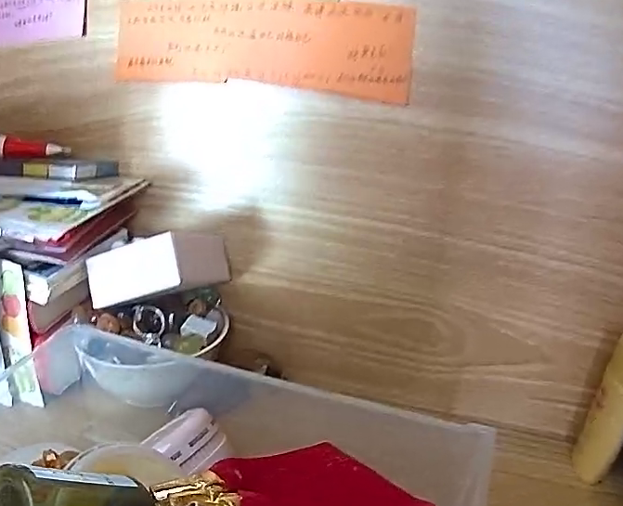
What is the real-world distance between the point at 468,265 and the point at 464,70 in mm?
126

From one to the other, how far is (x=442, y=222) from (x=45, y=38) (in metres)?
0.329

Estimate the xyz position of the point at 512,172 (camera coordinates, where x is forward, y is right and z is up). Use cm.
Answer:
(34.0, 12.4, 5.3)

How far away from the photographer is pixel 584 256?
34.1 centimetres

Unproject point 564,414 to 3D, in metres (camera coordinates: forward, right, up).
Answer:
(0.375, 0.184, -0.110)

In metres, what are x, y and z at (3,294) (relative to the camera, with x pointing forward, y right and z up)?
(0.342, -0.204, -0.020)

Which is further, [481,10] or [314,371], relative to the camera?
[314,371]

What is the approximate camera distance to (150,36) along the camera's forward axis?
0.377 metres

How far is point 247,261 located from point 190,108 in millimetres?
117

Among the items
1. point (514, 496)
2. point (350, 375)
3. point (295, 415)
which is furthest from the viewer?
point (350, 375)

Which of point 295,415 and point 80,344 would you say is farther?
point 80,344

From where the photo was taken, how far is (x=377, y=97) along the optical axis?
35.1 centimetres

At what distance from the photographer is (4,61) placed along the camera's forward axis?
41.4 cm

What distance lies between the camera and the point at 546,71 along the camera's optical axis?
1.031 ft

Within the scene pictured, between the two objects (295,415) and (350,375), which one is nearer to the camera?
(295,415)

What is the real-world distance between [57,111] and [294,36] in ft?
0.658

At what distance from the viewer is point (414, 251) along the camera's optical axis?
0.375 metres

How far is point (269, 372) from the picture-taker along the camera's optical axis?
0.420 meters

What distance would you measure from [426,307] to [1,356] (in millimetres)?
294

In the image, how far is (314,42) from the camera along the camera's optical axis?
1.144 feet

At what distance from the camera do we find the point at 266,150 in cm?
38.3

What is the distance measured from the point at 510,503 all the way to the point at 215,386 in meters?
0.194

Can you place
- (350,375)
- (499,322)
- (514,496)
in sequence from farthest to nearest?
(350,375) > (499,322) > (514,496)
